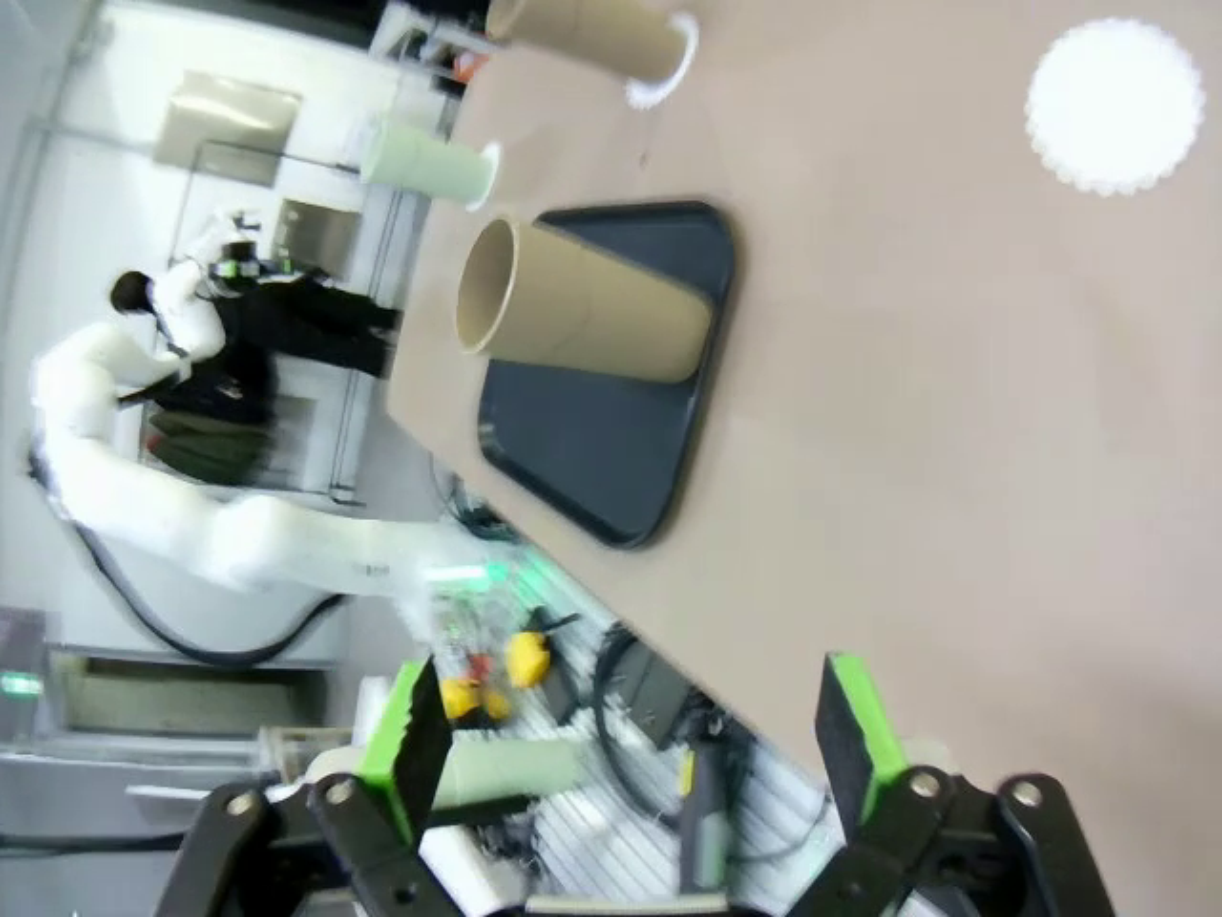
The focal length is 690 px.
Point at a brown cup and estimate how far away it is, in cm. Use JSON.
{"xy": [545, 300], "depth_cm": 37.8}
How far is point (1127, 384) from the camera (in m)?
0.242
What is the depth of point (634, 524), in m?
0.512
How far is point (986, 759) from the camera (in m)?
0.277
